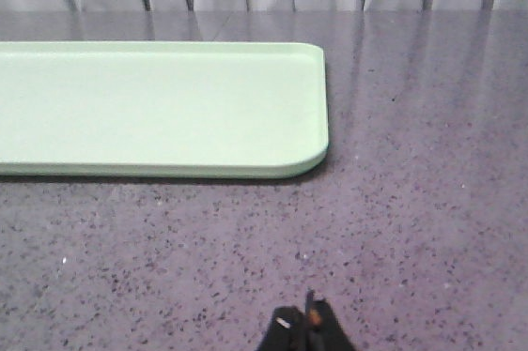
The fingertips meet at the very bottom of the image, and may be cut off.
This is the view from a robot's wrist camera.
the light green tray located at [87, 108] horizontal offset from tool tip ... 16.7 cm left
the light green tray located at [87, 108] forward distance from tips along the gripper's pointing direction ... 27.2 cm
